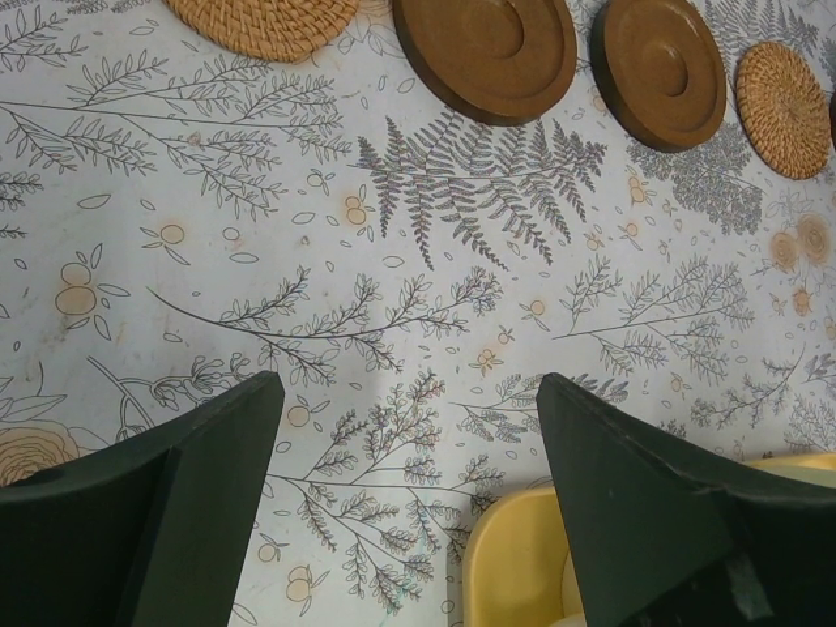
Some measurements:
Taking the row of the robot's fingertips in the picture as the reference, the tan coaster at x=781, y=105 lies above it.
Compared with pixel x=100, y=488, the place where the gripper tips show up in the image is higher.
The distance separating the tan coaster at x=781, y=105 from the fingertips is 39.7 centimetres.
